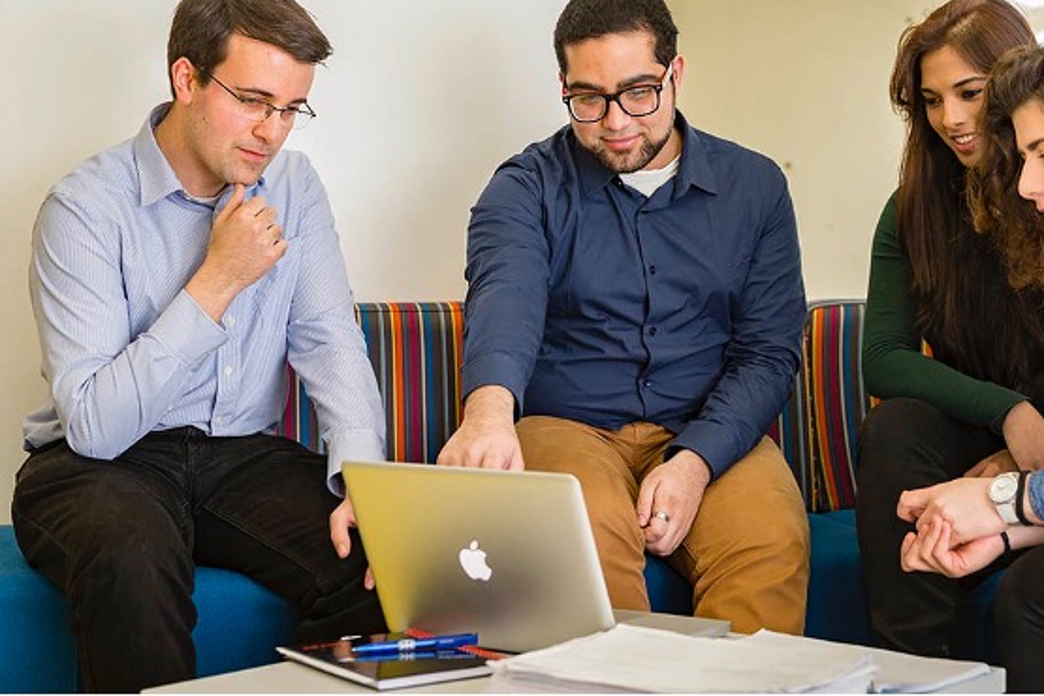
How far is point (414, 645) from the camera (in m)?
1.651
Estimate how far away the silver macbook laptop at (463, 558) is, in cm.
169.0
